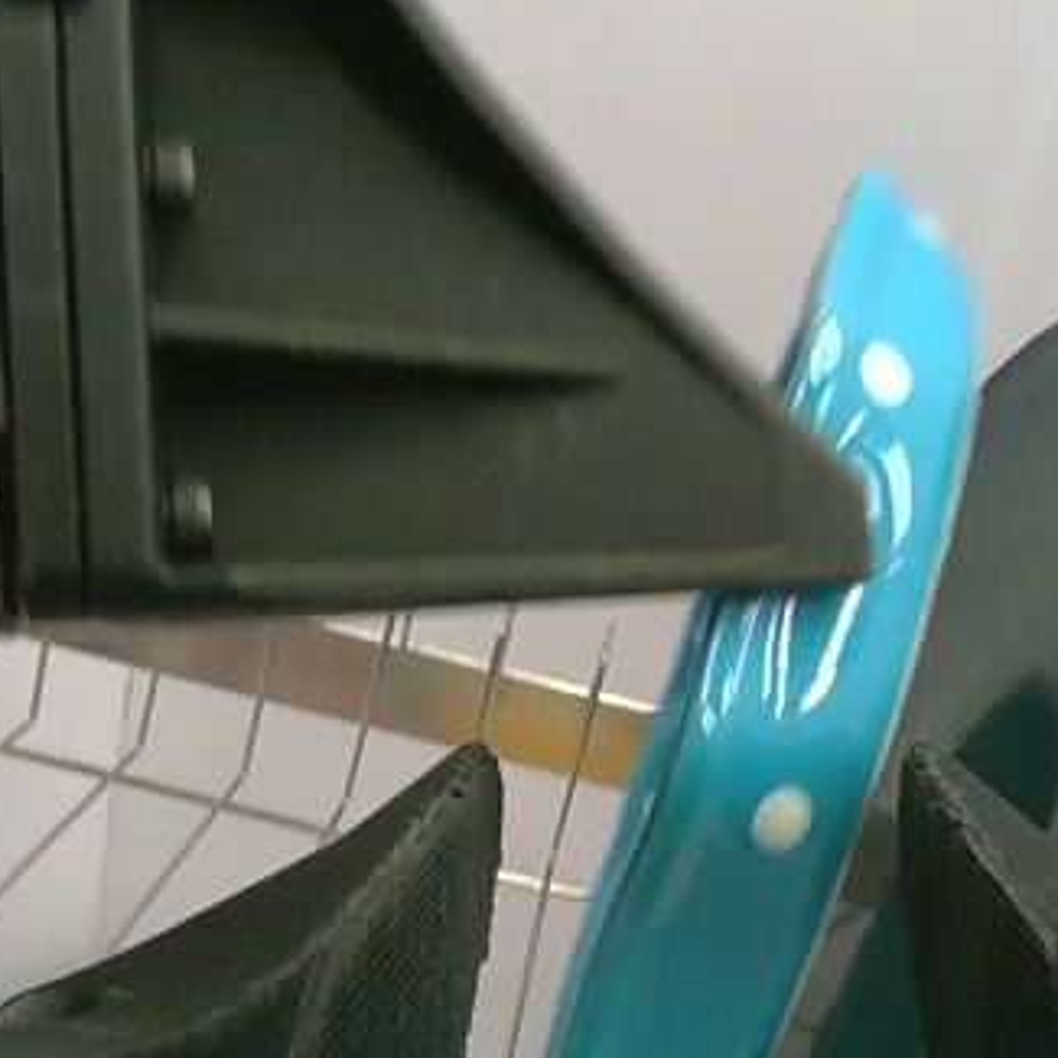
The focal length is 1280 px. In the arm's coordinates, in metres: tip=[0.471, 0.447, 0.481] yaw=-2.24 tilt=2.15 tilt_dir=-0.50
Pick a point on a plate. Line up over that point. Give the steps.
Plate: pixel (766, 737)
Spot straight below the gripper: (695, 768)
Offset right in the image ≈ 0.006 m
Offset up in the image ≈ -0.007 m (measured in the arm's xy plane; from this camera angle, the point appears above the landing spot)
Image right, in the arm's axes = (cos(yaw), sin(yaw)) = (cos(-2.24), sin(-2.24)) = (-0.620, -0.784)
Image up, in the arm's axes = (-sin(yaw), cos(yaw)) = (0.784, -0.620)
Move = offset right * image right + offset up * image up = 0.006 * (-0.620, -0.784) + (-0.007) * (0.784, -0.620) = (-0.009, 0.000) m
New position = tip + move = (0.471, 0.447) + (-0.009, 0.000) = (0.462, 0.447) m
Length of the move = sqrt((-0.009)^2 + 0.000^2) = 0.009 m
Lined up before moving (within 0.02 m)? 0.009 < 0.02, so yes
